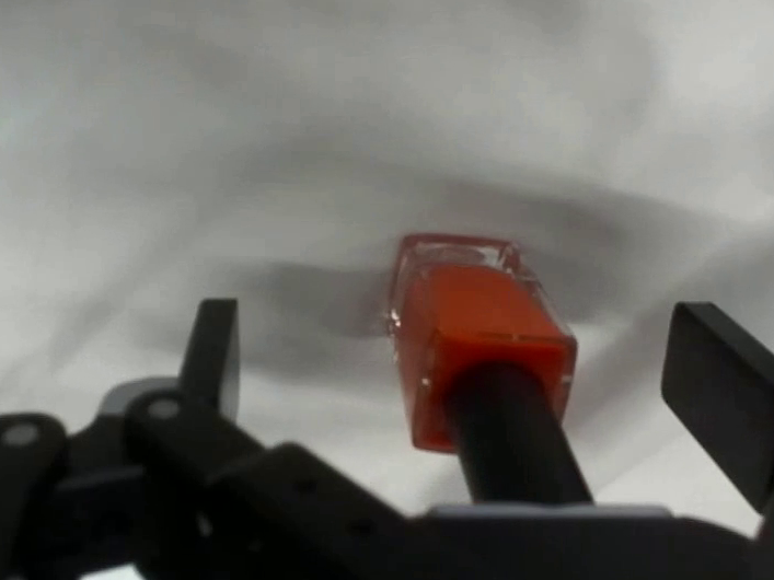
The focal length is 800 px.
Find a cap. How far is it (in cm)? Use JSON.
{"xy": [516, 433], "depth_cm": 12.7}
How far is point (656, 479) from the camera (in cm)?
19.8
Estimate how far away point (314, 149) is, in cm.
16.7
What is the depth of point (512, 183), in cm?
17.0
